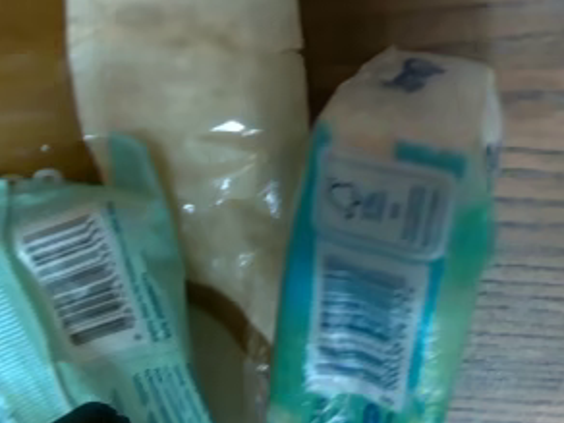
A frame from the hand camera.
(1) How far apart, point to point, are the surface at [292, 47] and the surface at [163, 145]? In millimetres, please. Leave out the unit.
Solution: 33
(2) Measure how much further back the surface at [292, 47] is relative to the surface at [369, 120]. In millimetres, please. Leave out the unit.
Solution: 44
(3) Let me know the depth of the surface at [31, 29]. In millimetres, please. Leave out the unit.
Solution: 128
(4) Please determine how far apart the surface at [369, 120] and the surface at [499, 248] are. In millimetres, please. Leave out the unit.
Solution: 69
